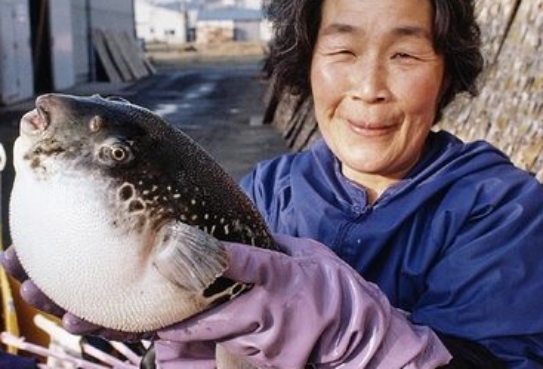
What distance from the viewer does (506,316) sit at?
122 cm

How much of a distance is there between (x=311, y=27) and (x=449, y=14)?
12.3 inches

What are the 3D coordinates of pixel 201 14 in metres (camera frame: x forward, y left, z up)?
(65.89, 6.21, 15.18)

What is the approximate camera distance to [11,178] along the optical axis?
28.3ft

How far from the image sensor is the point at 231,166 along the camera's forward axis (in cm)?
919

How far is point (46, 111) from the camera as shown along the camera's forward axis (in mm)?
1056

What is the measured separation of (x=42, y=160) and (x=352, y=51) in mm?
712

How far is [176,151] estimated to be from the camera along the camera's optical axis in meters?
1.11

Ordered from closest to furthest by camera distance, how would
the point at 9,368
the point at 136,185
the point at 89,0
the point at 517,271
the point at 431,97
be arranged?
the point at 136,185 < the point at 517,271 < the point at 431,97 < the point at 9,368 < the point at 89,0

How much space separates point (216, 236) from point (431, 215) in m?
0.49

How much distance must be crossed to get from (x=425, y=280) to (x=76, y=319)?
636mm

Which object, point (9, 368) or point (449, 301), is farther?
point (9, 368)

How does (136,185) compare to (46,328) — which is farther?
(46,328)

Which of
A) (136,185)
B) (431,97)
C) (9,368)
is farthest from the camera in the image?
(9,368)

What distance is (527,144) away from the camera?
11.4 feet

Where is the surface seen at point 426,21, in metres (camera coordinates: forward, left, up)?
(1.51, -0.32, 0.33)

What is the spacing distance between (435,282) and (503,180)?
0.23 meters

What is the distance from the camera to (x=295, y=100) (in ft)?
6.84

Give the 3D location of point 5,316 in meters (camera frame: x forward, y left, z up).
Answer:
(3.16, 1.15, -0.57)

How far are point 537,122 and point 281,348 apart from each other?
9.03ft

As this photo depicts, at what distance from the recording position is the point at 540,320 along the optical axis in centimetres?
122

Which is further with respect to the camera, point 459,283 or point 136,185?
point 459,283

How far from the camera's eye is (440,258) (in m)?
1.37
